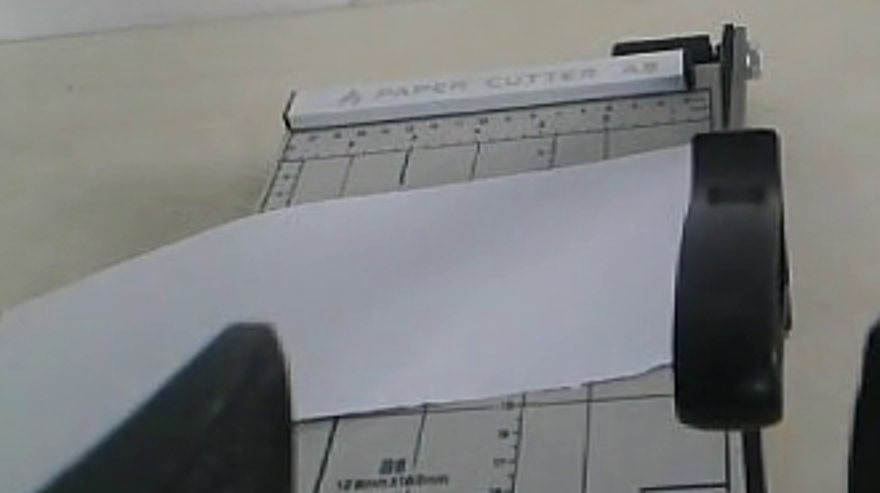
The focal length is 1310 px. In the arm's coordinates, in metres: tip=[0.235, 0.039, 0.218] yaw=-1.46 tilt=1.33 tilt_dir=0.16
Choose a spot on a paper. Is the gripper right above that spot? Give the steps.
Paper: at (518, 283)
Going straight down, the gripper lands: below the image
Gap right in the image: about -0.053 m
Gap up in the image: about 0.235 m
Image right, in the arm's axes = (cos(yaw), sin(yaw)) = (cos(-1.46), sin(-1.46)) = (0.111, -0.994)
Image up, in the arm's axes = (-sin(yaw), cos(yaw)) = (0.994, 0.111)
Move = gap right * image right + gap up * image up = -0.053 * (0.111, -0.994) + 0.235 * (0.994, 0.111) = (0.228, 0.079) m
Target = tip + move = (0.235, 0.039) + (0.228, 0.079) = (0.463, 0.118) m
Distance to move = sqrt(0.228^2 + 0.079^2) = 0.241 m
Lined up (within 0.02 m)? 0.241 >= 0.02, so no
